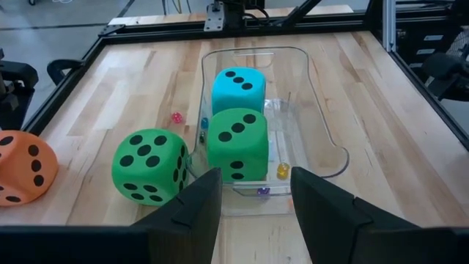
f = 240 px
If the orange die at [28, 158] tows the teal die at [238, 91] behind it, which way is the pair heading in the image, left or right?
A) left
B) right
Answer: A
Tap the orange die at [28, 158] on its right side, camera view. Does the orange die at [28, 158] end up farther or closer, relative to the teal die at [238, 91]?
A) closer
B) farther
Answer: B
